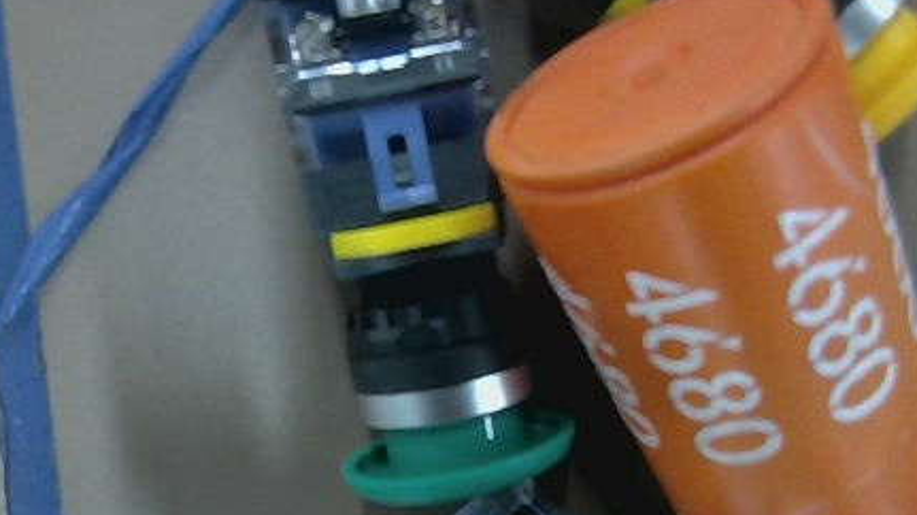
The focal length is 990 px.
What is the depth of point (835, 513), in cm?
14.0
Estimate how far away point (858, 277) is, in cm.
12.2
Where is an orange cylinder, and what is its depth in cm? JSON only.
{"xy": [684, 160], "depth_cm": 11.0}
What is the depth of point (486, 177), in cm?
13.9
